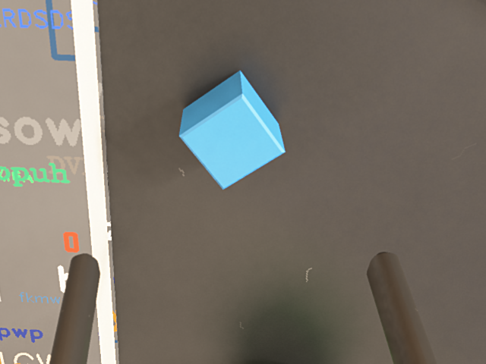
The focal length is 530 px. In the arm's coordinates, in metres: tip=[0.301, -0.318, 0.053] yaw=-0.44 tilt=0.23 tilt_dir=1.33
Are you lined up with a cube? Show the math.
Cube: at (231, 131)
Going straight down, the gripper lands at: (230, 171)
Gap right in the image ≈ 0.000 m
Gap up in the image ≈ 0.014 m
Image right, in the arm's axes = (cos(yaw), sin(yaw)) = (cos(-0.44), sin(-0.44)) = (0.905, -0.426)
Image up, in the arm's axes = (-sin(yaw), cos(yaw)) = (0.426, 0.905)
Move = gap right × image right + gap up × image up = 0.000 × (0.905, -0.426) + 0.014 × (0.426, 0.905) = (0.006, 0.013) m
Goal = tip + move = (0.301, -0.318) + (0.006, 0.013) = (0.307, -0.305) m
Distance to move = √(0.006² + 0.013²) = 0.014 m
Lined up (within 0.02 m)? 0.014 < 0.02, so yes
